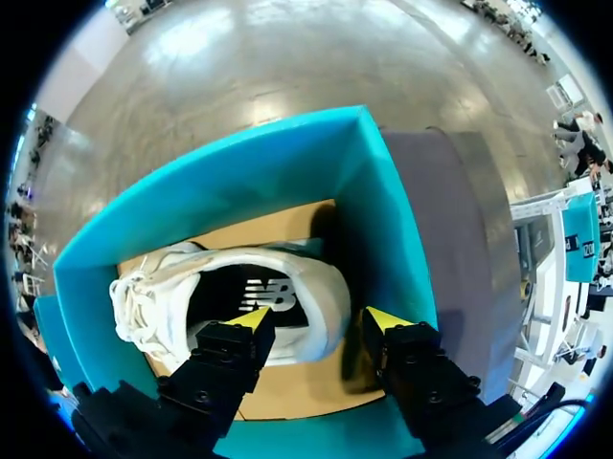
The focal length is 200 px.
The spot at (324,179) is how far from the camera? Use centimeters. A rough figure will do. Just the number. 16
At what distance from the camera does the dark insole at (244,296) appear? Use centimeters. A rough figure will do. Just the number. 16
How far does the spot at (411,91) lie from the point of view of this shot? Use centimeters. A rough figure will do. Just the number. 113
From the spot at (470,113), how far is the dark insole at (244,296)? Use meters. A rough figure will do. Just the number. 2.06
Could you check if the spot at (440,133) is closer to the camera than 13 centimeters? no
